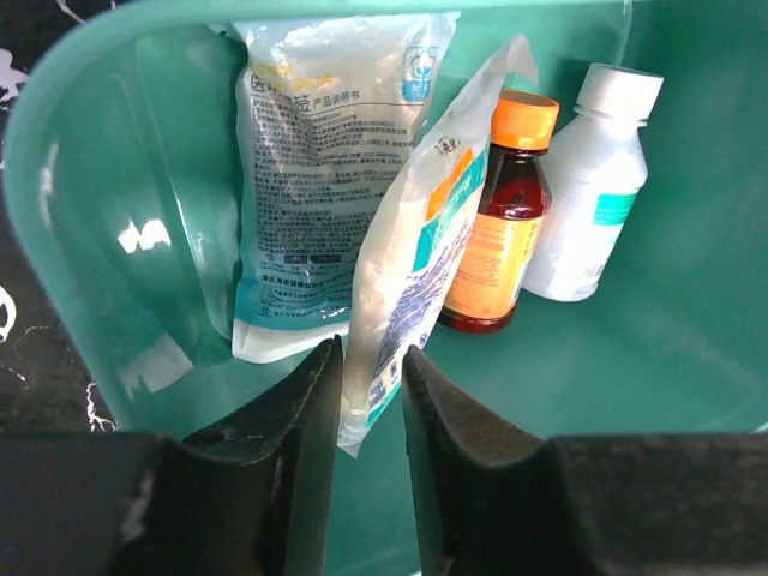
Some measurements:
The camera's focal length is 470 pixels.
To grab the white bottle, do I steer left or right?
Right.

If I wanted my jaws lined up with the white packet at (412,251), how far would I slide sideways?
Right: 1.1 cm.

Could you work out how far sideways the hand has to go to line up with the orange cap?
Right: 5.5 cm.

